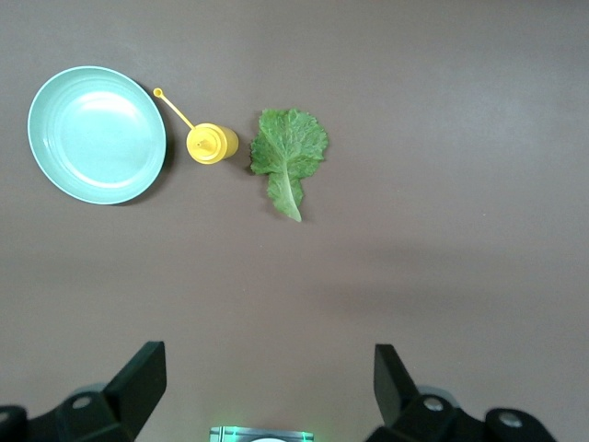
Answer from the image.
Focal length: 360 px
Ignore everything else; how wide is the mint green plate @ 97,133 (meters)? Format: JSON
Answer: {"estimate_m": 0.196}
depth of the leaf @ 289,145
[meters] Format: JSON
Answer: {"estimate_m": 0.542}
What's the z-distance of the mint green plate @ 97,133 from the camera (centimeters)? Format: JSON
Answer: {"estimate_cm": 53.9}
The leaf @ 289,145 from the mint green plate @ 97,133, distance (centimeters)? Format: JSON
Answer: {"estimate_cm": 29.4}
